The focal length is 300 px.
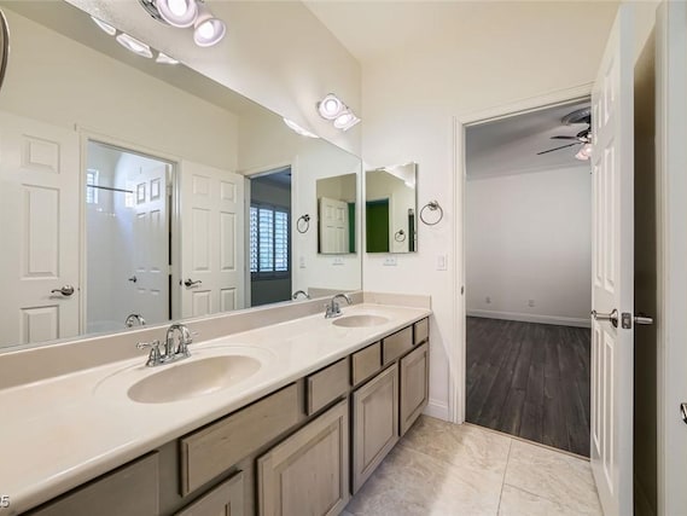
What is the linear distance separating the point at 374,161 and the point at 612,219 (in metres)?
1.54

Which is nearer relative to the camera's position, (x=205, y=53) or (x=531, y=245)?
(x=205, y=53)

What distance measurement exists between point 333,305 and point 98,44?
1.60 meters

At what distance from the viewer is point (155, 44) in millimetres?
1162

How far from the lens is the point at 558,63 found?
180cm

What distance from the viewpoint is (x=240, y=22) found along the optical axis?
1501mm

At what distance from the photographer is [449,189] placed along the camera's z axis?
2.08 m

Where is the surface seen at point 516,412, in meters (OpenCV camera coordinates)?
(1.23, 1.11, 2.26)

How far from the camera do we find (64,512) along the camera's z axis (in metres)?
0.49

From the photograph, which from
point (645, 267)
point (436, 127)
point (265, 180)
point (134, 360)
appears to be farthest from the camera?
point (436, 127)

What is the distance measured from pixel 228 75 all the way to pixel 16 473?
1.58 meters

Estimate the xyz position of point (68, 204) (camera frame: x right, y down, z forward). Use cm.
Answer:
(-90, -17, 94)

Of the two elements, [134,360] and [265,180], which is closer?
[134,360]

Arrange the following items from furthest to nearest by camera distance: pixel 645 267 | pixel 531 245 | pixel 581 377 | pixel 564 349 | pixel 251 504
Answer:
pixel 531 245 → pixel 564 349 → pixel 581 377 → pixel 645 267 → pixel 251 504

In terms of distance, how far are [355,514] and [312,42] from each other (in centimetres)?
261

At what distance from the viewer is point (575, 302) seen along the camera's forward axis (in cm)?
482

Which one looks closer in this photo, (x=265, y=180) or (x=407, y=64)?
(x=265, y=180)

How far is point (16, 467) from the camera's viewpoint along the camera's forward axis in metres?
0.49

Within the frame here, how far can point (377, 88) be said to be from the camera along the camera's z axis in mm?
2398

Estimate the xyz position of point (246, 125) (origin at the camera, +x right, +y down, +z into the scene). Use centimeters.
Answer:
(-51, -69, 155)

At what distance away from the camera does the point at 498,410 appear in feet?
7.53

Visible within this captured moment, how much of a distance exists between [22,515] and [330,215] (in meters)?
1.95

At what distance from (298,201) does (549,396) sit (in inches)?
98.6
